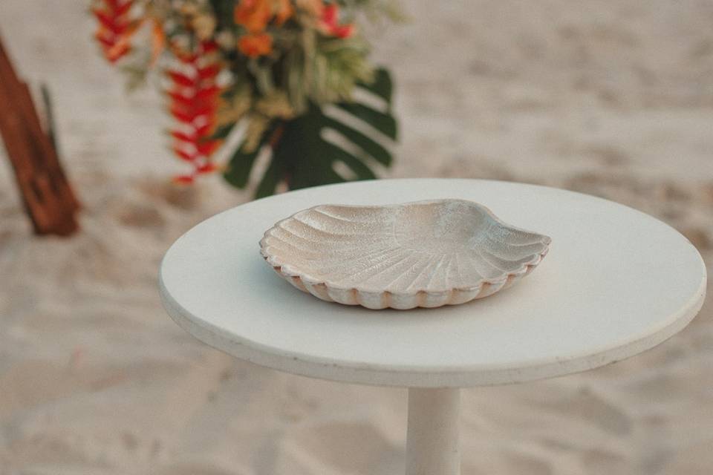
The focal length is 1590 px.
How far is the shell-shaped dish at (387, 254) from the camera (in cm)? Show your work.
Edge pixels: (261, 254), (550, 241)
Actual size ~ 32.8 cm
Size in the image = sqrt((550 - 261)**2 + (254 - 241)**2) = 289 px
Depth = focal length * actual size / size in the image = 1590 * 32.8 / 289 = 180.5 cm
